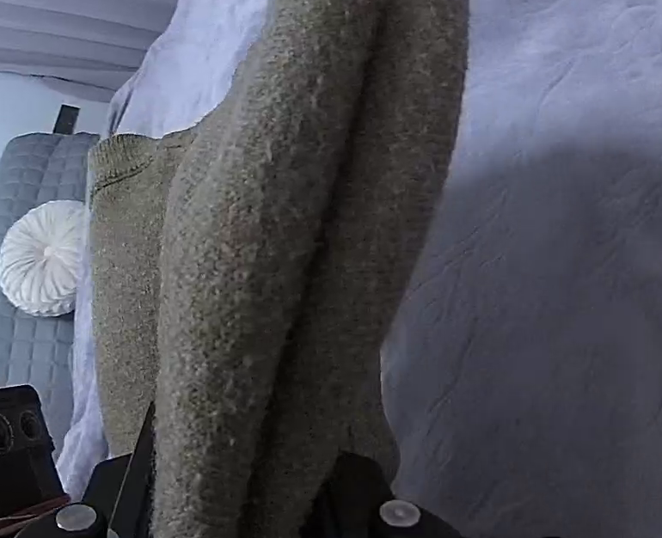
| range to the point at 294,321 (metres) | 0.078 |
| sensor-to-point at 242,458 distance (metres) | 0.073 |
| range to the point at 242,2 (metres) | 0.707 |
| greater camera distance (the point at 572,240, the point at 426,174) | point at 572,240 |
| point-to-point distance the point at 242,2–the point at 303,400 (metres) | 0.762 |
| the point at 303,400 range from camera (metres) | 0.079 |
